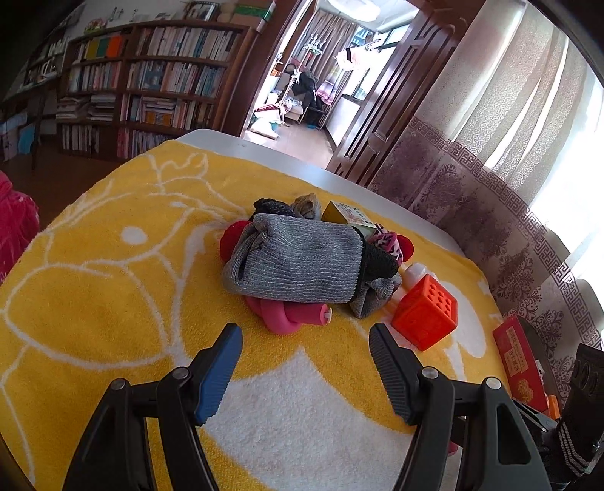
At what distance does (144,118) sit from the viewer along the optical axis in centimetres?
103.3

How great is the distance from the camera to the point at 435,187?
0.562 meters

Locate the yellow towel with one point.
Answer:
(94, 287)

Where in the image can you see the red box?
(519, 362)

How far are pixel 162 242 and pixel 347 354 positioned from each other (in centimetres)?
18.8

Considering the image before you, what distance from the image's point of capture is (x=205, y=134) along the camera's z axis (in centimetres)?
41.4

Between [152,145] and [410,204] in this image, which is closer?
[410,204]

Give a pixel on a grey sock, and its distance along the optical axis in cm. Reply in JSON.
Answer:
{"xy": [298, 264], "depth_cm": 13.6}

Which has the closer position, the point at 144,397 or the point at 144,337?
the point at 144,397

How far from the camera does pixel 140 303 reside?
0.439 ft

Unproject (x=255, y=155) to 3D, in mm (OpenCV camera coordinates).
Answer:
(-99, -216, 411)

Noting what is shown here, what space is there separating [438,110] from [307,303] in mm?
889

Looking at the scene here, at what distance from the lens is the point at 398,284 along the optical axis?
209 millimetres

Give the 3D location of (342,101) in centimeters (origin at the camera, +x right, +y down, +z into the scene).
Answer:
(68.6, -307.9, 350.2)

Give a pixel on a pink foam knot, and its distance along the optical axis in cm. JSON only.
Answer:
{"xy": [292, 315], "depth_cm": 15.9}

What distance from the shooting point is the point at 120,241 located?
6.14 inches

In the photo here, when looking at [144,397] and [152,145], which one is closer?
[144,397]

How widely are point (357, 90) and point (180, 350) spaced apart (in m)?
4.559

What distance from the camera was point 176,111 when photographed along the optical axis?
1067 mm

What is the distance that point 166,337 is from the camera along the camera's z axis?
0.129m

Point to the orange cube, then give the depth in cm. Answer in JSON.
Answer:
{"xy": [426, 315], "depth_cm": 20.3}

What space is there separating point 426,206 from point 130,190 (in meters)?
0.689
